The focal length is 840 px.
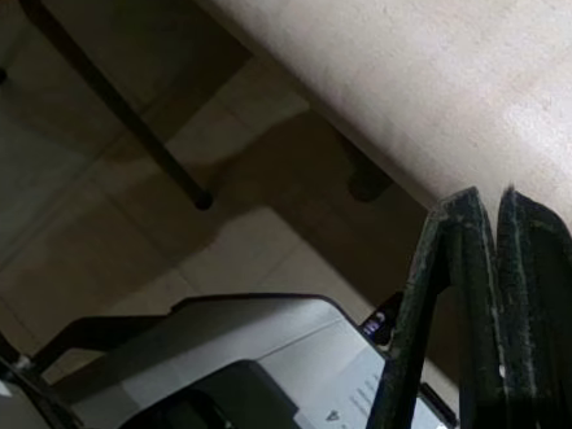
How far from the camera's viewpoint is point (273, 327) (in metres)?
0.833

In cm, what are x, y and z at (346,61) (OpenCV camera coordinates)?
(2.3, -5.6, 30.8)

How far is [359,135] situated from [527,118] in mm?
74

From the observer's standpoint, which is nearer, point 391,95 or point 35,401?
point 391,95

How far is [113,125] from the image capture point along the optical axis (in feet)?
4.293

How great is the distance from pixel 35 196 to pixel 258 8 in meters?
1.041

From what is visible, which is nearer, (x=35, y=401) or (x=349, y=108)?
(x=349, y=108)

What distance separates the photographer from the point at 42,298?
49.27 inches

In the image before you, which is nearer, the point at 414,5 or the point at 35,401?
the point at 414,5

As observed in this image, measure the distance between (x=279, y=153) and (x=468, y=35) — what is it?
0.915 metres

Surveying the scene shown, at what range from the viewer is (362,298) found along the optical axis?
1.088m

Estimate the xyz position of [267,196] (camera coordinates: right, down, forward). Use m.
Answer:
(-0.020, -0.026, 1.183)

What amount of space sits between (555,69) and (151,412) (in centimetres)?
66.6

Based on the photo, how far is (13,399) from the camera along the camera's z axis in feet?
1.611

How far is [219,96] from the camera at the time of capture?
126.4 cm

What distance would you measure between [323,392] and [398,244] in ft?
1.141

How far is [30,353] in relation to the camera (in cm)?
123.0

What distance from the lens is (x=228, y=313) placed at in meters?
0.857

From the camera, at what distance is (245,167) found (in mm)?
1209

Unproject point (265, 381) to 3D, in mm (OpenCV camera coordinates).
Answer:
(-17, 162, 819)

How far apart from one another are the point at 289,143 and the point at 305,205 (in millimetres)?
100
